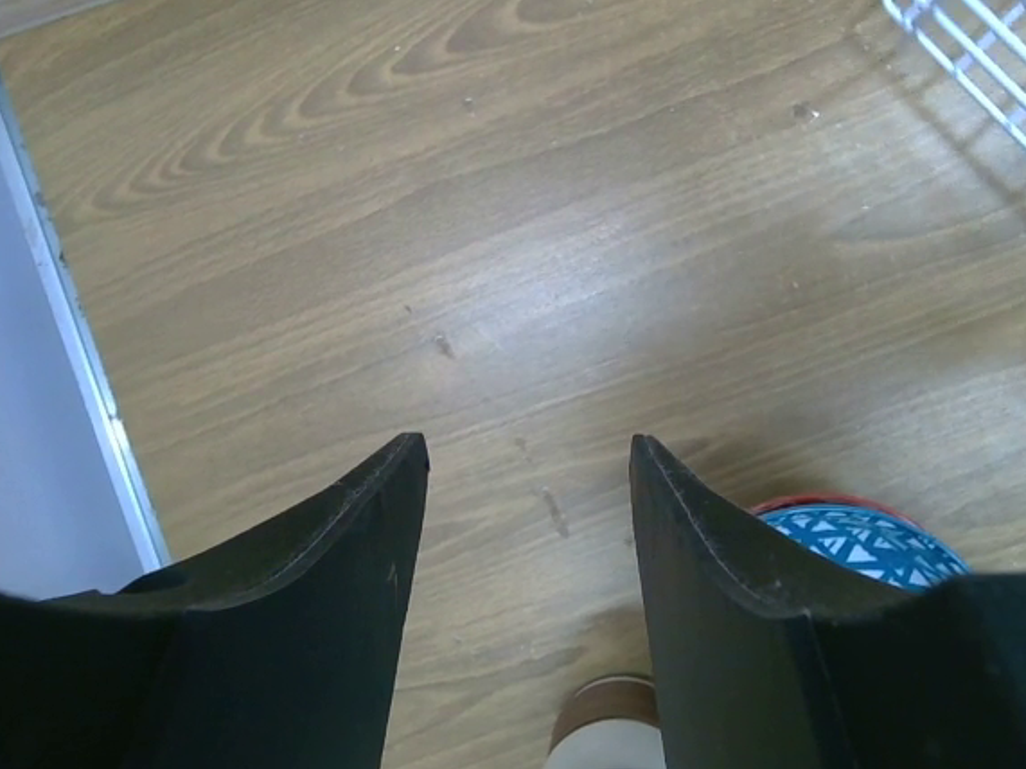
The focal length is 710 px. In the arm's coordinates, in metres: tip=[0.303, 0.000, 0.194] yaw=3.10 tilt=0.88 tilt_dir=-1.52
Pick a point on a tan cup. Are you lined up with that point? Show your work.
Tan cup: at (606, 712)
Going straight down, the gripper lands at: (586, 399)
Error right in the image ≈ 0.010 m
Error up in the image ≈ -0.130 m
Image right, in the arm's axes = (cos(yaw), sin(yaw)) = (cos(3.10), sin(3.10)) = (-0.999, 0.042)
Image up, in the arm's axes = (-sin(yaw), cos(yaw)) = (-0.042, -0.999)
Move = error right × image right + error up × image up = 0.010 × (-0.999, 0.042) + (-0.130) × (-0.042, -0.999) = (-0.005, 0.130) m
Target = tip + move = (0.303, 0.000) + (-0.005, 0.130) = (0.298, 0.130) m
Length of the move = √((-0.005)² + 0.130²) = 0.130 m
Lined up (within 0.02 m)? 0.130 ≥ 0.02, so no
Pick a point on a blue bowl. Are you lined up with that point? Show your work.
Blue bowl: at (868, 547)
Going straight down, the gripper lands at: (586, 399)
Error right in the image ≈ 0.098 m
Error up in the image ≈ -0.042 m
Image right, in the arm's axes = (cos(yaw), sin(yaw)) = (cos(3.10), sin(3.10)) = (-0.999, 0.042)
Image up, in the arm's axes = (-sin(yaw), cos(yaw)) = (-0.042, -0.999)
Move = error right × image right + error up × image up = 0.098 × (-0.999, 0.042) + (-0.042) × (-0.042, -0.999) = (-0.096, 0.046) m
Target = tip + move = (0.303, 0.000) + (-0.096, 0.046) = (0.207, 0.046) m
Length of the move = √((-0.096)² + 0.046²) = 0.106 m
Lined up (within 0.02 m)? 0.106 ≥ 0.02, so no
